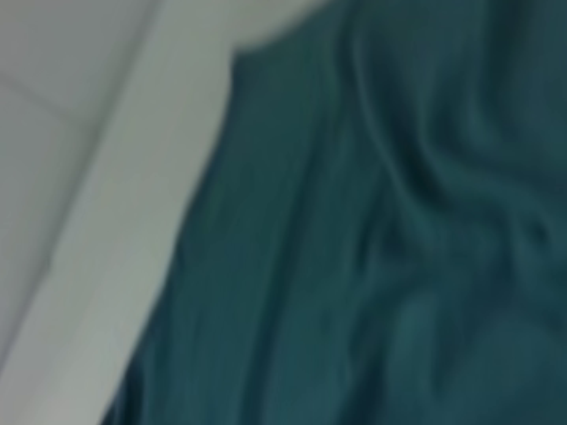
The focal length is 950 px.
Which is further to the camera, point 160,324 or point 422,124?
point 160,324

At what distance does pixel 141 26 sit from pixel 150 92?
0.234 metres

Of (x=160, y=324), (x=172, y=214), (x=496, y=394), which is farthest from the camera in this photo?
(x=172, y=214)

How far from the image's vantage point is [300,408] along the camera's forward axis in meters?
0.465

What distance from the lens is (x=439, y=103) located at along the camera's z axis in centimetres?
51.6

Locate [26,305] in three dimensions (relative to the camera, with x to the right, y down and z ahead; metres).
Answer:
(-0.285, 0.104, 1.044)

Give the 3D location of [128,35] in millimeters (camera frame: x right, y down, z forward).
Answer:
(-203, -232, 1247)

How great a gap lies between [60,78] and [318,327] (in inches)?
30.34

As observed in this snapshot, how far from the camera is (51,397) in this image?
806mm

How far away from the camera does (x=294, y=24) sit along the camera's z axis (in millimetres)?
779

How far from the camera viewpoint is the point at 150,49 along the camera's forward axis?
117.0cm

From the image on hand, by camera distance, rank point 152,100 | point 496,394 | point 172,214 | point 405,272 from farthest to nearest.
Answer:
1. point 152,100
2. point 172,214
3. point 405,272
4. point 496,394

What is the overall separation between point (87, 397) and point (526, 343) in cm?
45.0

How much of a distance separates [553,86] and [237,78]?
0.409m

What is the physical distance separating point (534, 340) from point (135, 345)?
1.331ft

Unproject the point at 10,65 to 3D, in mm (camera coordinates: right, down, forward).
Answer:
(-327, -176, 1129)

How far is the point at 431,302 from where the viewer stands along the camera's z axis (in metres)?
0.415

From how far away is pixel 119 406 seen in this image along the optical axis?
2.061 ft

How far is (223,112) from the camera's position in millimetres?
814

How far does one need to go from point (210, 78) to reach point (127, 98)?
0.269m

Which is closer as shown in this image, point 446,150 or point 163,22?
point 446,150

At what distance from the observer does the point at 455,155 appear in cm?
46.9

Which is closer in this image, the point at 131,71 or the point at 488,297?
the point at 488,297
